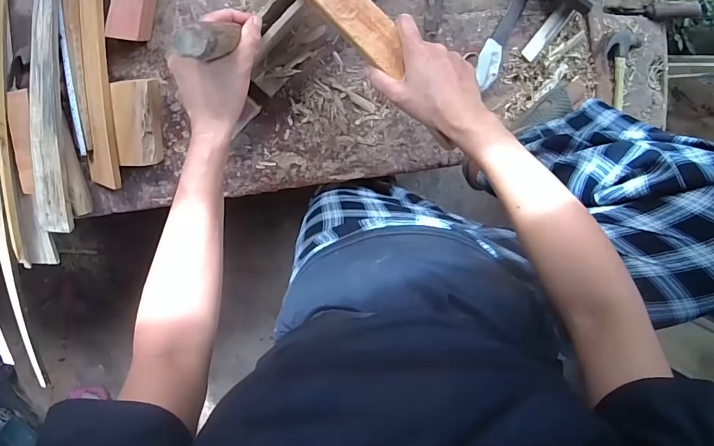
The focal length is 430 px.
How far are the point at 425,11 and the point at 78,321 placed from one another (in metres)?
1.692

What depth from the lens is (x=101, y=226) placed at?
1.296 meters

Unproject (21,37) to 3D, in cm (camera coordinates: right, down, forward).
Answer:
(-53.3, -30.0, 47.8)

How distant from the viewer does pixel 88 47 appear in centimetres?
47.7

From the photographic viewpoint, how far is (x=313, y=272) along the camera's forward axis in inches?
16.04

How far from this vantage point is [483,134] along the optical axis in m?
0.365

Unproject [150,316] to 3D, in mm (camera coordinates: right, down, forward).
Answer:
(-171, 83, 323)

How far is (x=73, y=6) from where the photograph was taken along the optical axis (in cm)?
45.6

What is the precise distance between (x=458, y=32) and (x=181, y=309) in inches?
19.67

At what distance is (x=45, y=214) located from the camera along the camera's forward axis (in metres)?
0.543

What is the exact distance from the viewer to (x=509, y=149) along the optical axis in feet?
1.155

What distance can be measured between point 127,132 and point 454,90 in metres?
0.448

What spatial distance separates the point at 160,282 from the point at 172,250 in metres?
0.030

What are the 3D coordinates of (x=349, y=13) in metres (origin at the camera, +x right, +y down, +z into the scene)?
(0.000, -0.216, 0.404)

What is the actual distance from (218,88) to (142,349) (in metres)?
0.233

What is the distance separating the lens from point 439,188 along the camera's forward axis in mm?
1248

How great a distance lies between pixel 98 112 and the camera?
1.684 ft
